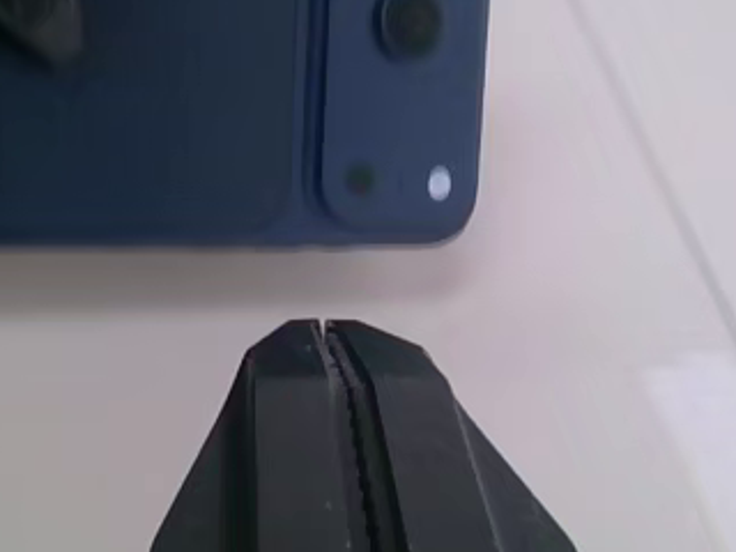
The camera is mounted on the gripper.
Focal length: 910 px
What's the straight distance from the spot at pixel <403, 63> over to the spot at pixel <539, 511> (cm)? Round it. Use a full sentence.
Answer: The 3D distance between the spot at pixel <403, 63> and the spot at pixel <539, 511> comes to 12 cm.
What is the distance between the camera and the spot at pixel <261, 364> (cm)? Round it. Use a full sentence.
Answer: The z-distance from the camera to the spot at pixel <261, 364> is 8 cm.
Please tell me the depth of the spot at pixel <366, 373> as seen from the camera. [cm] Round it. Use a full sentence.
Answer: From the lens, the spot at pixel <366, 373> is about 8 cm away.
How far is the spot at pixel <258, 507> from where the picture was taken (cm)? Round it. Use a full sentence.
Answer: The spot at pixel <258, 507> is at a depth of 6 cm.
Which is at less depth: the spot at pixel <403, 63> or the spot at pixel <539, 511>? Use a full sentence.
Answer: Of the spot at pixel <539, 511> and the spot at pixel <403, 63>, the one nearer the lens is the spot at pixel <539, 511>.
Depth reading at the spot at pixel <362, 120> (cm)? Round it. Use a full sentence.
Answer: The spot at pixel <362, 120> has a depth from the camera of 18 cm.
